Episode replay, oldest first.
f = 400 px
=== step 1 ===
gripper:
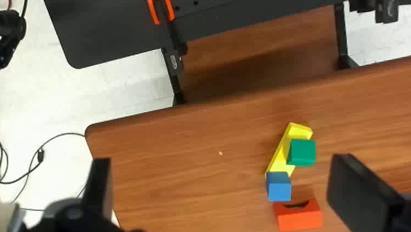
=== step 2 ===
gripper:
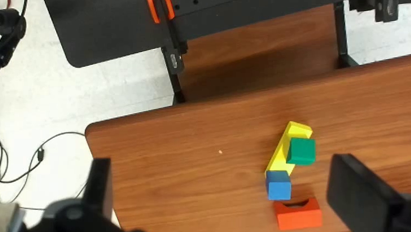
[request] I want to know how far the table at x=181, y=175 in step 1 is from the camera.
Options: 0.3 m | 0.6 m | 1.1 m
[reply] 0.6 m
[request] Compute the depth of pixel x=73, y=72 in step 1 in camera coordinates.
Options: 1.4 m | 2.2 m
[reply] 1.4 m
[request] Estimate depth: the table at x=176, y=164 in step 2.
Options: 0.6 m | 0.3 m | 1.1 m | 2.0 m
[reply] 0.6 m
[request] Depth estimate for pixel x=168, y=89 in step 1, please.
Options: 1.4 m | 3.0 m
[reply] 1.4 m
